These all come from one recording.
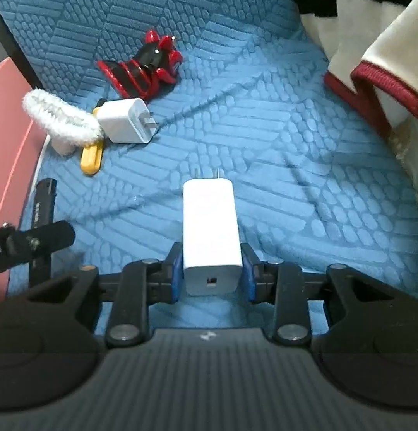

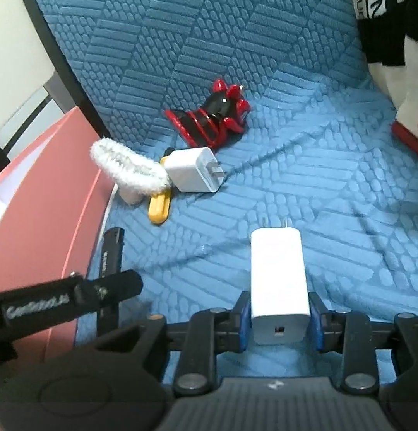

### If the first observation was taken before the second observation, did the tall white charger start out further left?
Yes

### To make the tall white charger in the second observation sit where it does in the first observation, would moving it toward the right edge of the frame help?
No

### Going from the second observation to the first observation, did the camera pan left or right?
Right

